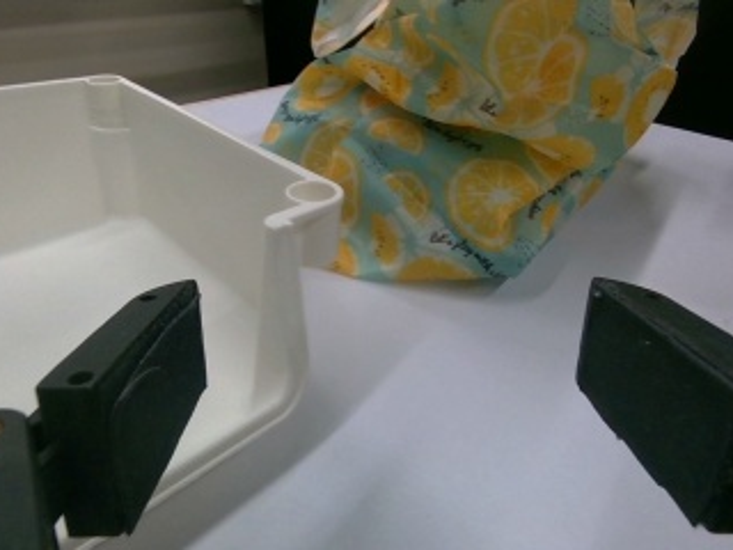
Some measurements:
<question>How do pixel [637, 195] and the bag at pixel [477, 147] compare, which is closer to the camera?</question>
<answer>the bag at pixel [477, 147]</answer>
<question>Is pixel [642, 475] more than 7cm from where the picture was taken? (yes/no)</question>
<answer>yes</answer>
